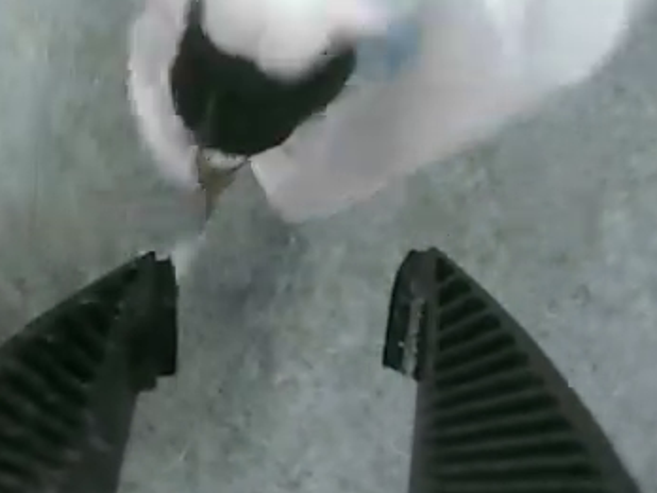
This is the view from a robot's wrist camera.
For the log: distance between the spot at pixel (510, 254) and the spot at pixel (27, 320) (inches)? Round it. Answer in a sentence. Measured in 3D, the distance from the spot at pixel (510, 254) to the spot at pixel (27, 320) is 6 inches.
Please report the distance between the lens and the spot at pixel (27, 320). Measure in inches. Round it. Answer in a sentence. The spot at pixel (27, 320) lies at roughly 10 inches from the camera.
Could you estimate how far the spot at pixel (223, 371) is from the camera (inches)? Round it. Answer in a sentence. Measured from the camera, the spot at pixel (223, 371) is 11 inches away.
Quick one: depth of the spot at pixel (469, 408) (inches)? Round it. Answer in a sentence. Relative to the camera, the spot at pixel (469, 408) sits at a depth of 4 inches.
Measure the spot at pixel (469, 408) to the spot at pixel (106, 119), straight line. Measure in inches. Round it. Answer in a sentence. Measured point to point, the spot at pixel (469, 408) and the spot at pixel (106, 119) are 7 inches apart.
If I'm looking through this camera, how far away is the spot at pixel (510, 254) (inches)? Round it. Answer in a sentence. The spot at pixel (510, 254) appears at a camera distance of 12 inches.
